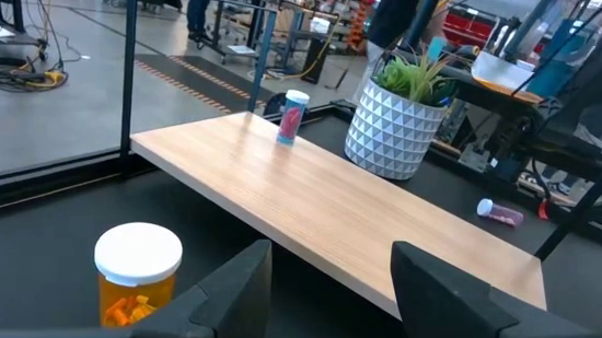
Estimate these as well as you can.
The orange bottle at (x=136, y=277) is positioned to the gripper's left.
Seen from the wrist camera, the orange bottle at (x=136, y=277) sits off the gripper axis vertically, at 4.5 centimeters down.
